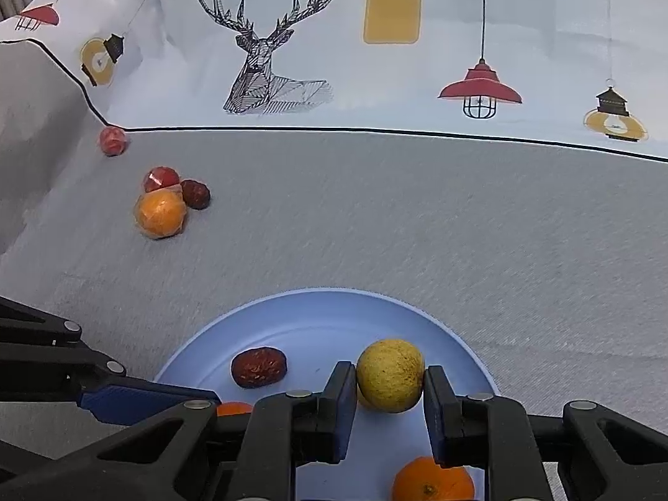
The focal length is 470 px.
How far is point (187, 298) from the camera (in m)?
0.310
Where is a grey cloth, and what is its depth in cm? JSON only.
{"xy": [613, 285], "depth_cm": 29.1}
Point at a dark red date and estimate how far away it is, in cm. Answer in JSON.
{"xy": [259, 366], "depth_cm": 25.1}
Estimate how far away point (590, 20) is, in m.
0.408
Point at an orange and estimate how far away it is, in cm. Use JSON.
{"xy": [434, 481], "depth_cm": 19.2}
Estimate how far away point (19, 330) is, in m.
0.128
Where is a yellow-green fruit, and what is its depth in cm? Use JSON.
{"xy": [390, 375], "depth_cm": 14.6}
